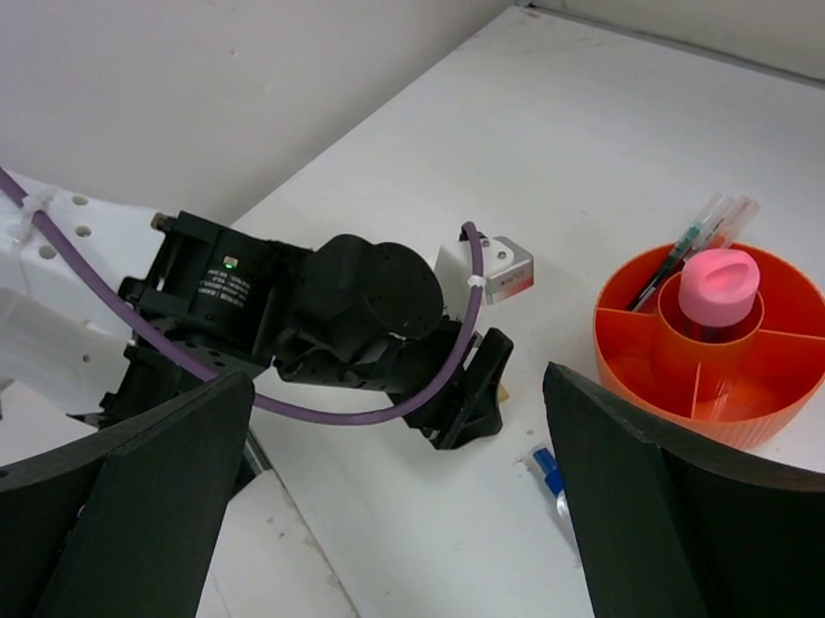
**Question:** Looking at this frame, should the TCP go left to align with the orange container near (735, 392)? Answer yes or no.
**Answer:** No

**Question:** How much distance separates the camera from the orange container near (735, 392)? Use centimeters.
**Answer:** 38.4

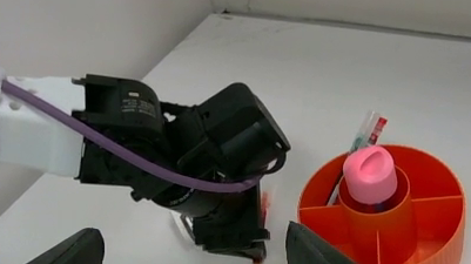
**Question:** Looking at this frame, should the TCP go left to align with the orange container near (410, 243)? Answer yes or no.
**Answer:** No

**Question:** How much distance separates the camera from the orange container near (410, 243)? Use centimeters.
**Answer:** 43.7

